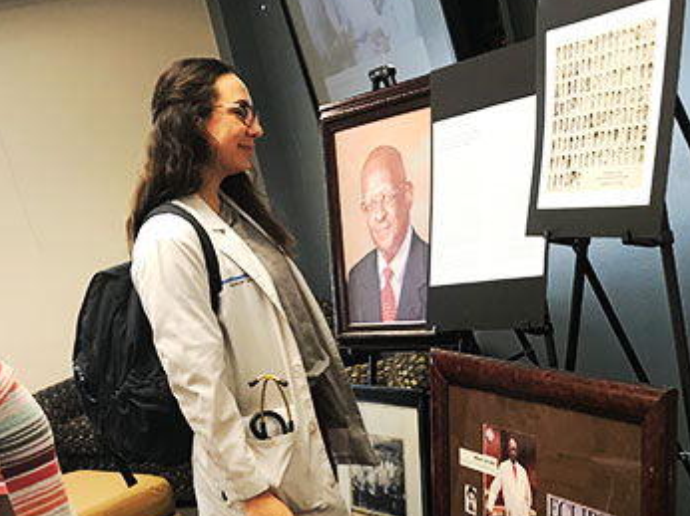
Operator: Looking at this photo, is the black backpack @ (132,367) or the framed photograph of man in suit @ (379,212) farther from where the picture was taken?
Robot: framed photograph of man in suit
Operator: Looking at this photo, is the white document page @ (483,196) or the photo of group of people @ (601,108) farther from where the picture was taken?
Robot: white document page
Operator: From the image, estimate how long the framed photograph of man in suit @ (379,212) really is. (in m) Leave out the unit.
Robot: 0.583
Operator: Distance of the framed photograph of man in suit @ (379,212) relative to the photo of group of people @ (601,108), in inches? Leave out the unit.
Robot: 34.3
